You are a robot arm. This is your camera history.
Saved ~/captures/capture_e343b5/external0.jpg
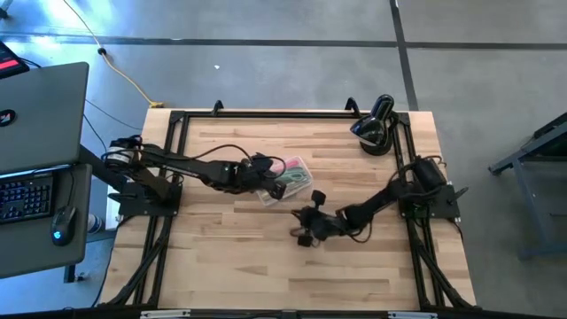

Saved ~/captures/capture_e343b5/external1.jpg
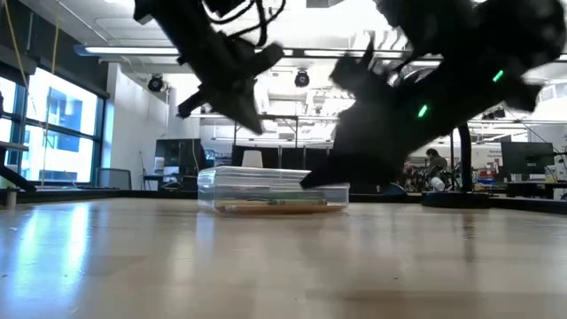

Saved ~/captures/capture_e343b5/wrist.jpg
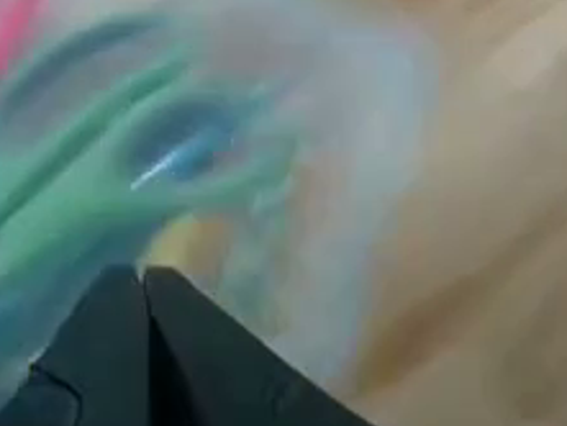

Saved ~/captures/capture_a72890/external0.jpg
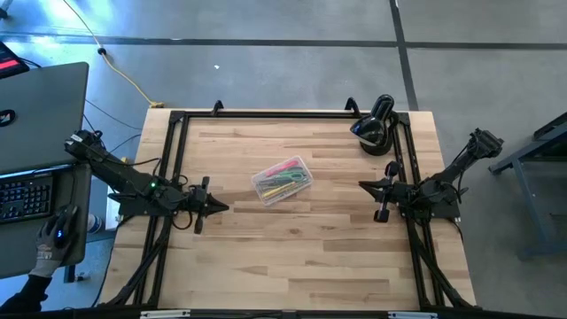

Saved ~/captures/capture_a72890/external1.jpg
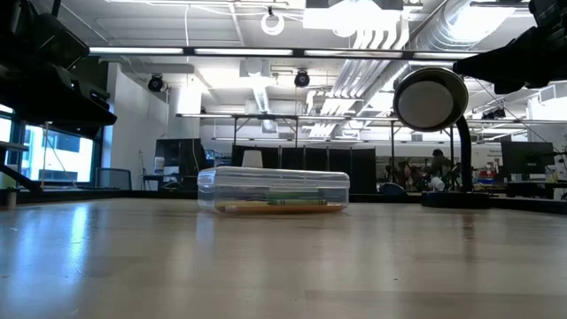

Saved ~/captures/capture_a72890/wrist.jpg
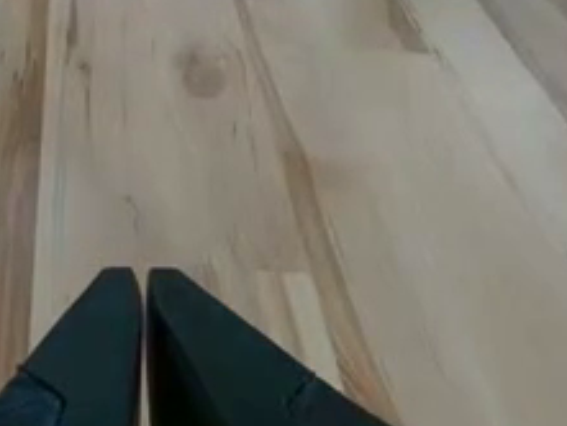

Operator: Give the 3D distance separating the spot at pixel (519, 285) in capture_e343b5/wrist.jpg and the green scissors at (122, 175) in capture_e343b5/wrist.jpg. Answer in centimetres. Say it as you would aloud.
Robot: Thirteen centimetres
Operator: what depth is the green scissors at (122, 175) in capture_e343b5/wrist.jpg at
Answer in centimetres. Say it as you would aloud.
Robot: Twenty-four centimetres
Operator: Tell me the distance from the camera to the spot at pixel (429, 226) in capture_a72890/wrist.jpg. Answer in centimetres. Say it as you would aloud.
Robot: Thirty-one centimetres
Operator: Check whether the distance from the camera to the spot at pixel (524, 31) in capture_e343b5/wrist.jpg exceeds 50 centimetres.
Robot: No
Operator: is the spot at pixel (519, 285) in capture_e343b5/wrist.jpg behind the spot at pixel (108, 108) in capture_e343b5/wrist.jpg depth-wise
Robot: Yes
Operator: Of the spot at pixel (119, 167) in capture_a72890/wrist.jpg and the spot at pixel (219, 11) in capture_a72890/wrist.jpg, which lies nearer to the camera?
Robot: The spot at pixel (119, 167) in capture_a72890/wrist.jpg
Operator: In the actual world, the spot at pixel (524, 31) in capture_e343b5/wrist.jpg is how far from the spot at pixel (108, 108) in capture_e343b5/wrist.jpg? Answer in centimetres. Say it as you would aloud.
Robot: Seventeen centimetres
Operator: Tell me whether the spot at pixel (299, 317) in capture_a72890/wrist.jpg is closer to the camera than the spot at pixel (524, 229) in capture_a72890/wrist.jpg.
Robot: Yes
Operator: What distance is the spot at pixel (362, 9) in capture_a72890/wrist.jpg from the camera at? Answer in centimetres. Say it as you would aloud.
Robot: Forty-three centimetres
